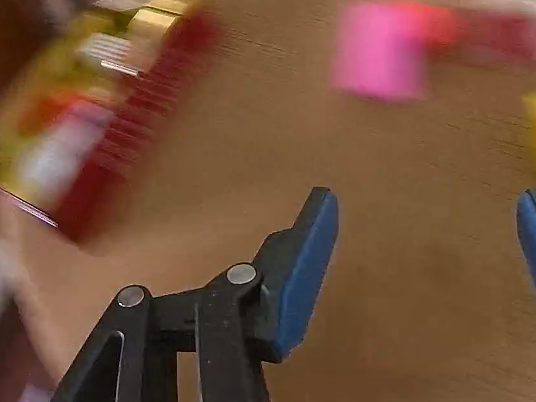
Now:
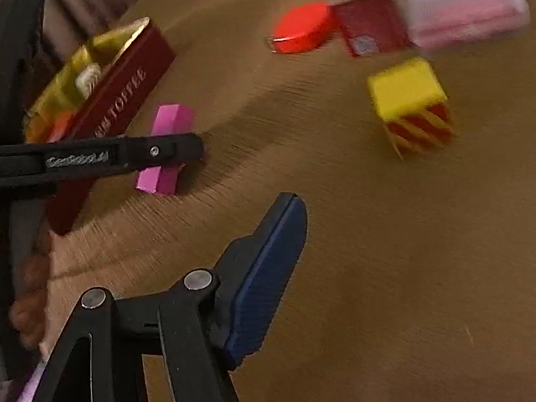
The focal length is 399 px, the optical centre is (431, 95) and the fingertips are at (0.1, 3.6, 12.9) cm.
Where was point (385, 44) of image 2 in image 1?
[515, 59]
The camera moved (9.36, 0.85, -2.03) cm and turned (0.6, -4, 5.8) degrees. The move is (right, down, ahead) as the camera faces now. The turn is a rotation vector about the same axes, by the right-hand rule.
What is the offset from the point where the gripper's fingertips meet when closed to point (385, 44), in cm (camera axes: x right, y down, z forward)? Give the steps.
In image 1: (515, 59)
Lens distortion: small
Corrected for the turn = (515, 59) rotated by (-0.6, 4, -5.8) degrees = (540, 53)
Disparity in x = 540 - 385 = 155 px
Pixels from centre = 540 - 431 = 109 px
Depth = (focal length · move right - pixels from centre · move ahead) / disparity = (399 · 9.36 - 109 · (-2.03)) / 155 = (3734.64 - (-221.27)) / 155 = 3955.91 / 155 = 25.5 cm
Right of the camera = (x - centre x) · depth / focal length = (385 - 431) · 25.5 / 399 = -2.9 cm
Down from the camera = (y - centre y) · depth / focal length = (44 - 95) · 25.5 / 399 = -3.3 cm
Offset = (right, down, depth) - fingertips = (-2.9, -3.3, 25.5) - (0.1, 3.6, 12.9) = (-3.0, -6.9, 12.6) cm
If I closed now, would that point be between the fingertips? no
